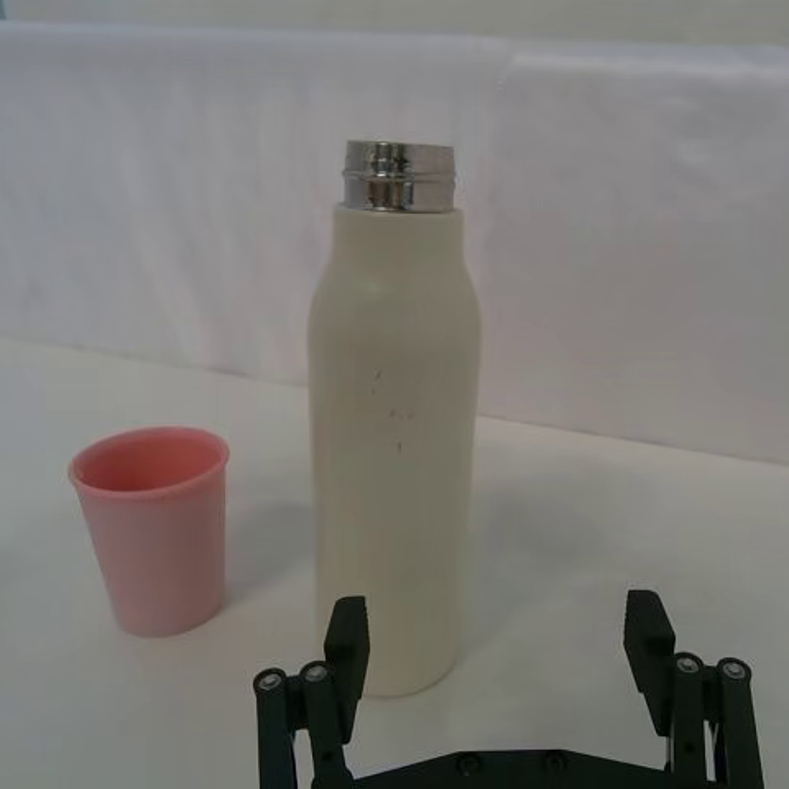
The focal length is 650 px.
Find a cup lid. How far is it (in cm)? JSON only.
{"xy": [152, 528], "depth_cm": 27.7}
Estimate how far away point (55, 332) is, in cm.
66.5
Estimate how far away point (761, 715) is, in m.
0.283
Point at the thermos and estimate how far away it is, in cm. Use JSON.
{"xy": [395, 477], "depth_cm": 24.1}
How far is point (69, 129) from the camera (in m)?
0.567
